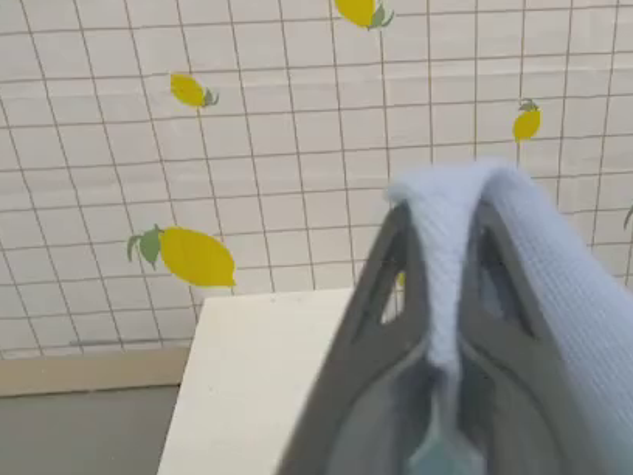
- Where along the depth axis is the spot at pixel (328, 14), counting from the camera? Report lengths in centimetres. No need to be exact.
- 74 cm
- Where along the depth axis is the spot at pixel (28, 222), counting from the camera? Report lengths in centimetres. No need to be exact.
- 88 cm
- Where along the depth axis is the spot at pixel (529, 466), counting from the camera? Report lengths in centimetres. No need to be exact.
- 7 cm
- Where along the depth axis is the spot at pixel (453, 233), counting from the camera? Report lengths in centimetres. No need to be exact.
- 9 cm
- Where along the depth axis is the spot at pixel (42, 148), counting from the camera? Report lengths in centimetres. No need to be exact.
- 83 cm
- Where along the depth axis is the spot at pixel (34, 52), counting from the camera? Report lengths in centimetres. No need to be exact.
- 77 cm
